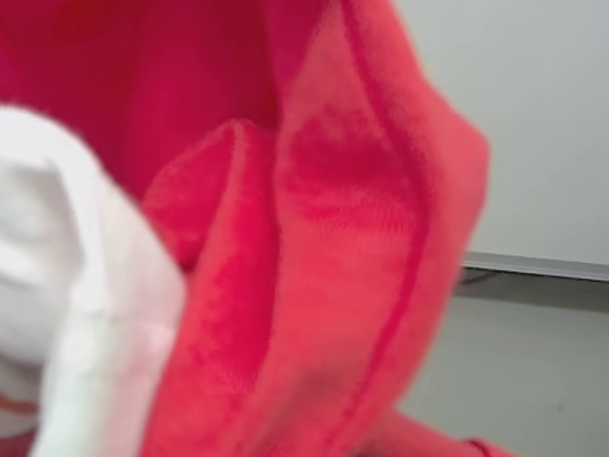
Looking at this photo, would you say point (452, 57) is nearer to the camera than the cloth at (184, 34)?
No

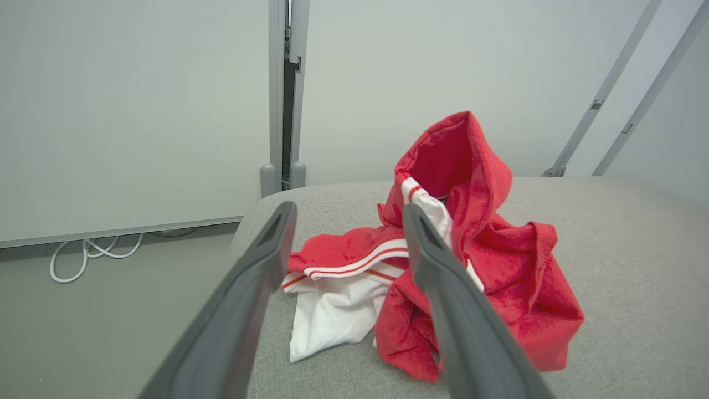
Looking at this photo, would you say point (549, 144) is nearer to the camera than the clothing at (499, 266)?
No

